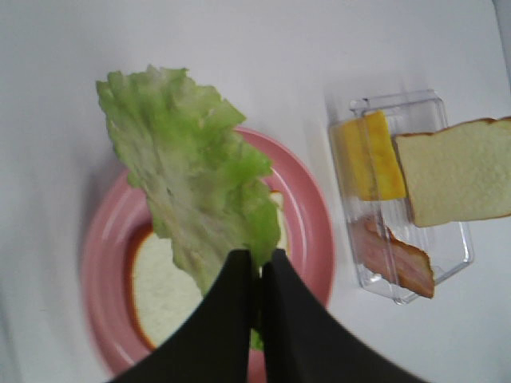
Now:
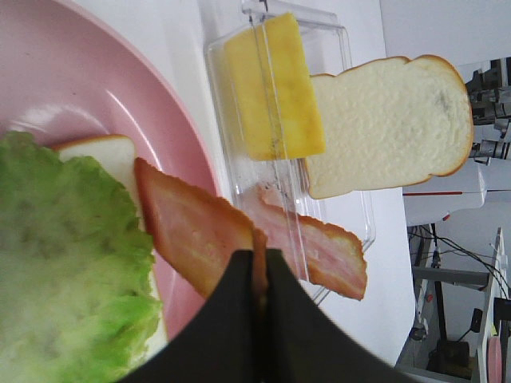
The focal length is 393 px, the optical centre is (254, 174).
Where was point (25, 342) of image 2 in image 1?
hidden
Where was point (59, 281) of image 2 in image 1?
hidden
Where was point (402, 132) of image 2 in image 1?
[488, 177]
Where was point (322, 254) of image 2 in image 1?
[406, 266]
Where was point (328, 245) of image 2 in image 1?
[409, 260]
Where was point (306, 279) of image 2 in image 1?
[396, 283]
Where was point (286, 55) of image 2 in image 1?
[376, 135]
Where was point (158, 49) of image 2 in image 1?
[298, 135]
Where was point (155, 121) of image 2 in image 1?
[294, 181]
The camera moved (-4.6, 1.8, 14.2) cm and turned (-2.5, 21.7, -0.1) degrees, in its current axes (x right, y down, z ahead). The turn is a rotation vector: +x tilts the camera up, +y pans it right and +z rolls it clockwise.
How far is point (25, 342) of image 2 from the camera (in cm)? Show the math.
Match in image 1: hidden, so can't triangulate
Depth ≈ 13.7 cm
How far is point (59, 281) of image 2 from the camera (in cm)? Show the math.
Match in image 1: hidden, so can't triangulate
Depth ≈ 14.7 cm
